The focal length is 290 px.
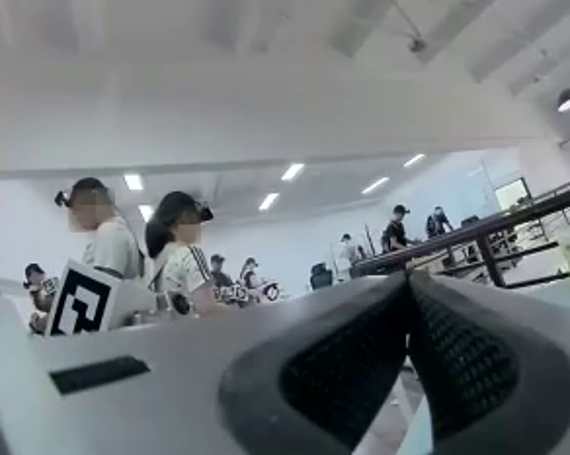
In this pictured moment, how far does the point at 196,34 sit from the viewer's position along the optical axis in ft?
9.045

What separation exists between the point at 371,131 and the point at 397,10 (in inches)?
60.37

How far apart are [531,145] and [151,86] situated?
259.86 inches

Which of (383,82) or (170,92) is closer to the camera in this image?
(170,92)

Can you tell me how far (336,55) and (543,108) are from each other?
516.2 cm

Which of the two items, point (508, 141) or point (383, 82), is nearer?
point (383, 82)

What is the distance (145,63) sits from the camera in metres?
2.708

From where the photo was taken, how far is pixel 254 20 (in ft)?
8.042

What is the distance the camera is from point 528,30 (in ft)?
9.255

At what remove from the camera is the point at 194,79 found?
9.258 ft

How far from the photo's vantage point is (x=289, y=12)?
2.409m

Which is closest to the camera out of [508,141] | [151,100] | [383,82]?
[151,100]

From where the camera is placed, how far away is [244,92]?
293.9 centimetres

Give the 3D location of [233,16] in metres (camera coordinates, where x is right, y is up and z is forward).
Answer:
(-0.668, 1.975, 2.572)

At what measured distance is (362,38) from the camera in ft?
9.666

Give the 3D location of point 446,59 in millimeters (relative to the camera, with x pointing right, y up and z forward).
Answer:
(2502, 2706, 3774)

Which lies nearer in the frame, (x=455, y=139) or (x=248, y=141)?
(x=248, y=141)

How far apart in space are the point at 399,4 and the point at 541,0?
7.938 ft

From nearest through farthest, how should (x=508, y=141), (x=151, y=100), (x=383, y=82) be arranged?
(x=151, y=100), (x=383, y=82), (x=508, y=141)

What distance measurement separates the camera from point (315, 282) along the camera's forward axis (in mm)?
4742

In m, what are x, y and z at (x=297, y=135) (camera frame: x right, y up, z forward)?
(0.098, 0.931, 3.045)

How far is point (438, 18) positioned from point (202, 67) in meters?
3.046

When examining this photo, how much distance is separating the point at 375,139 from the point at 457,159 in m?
3.158
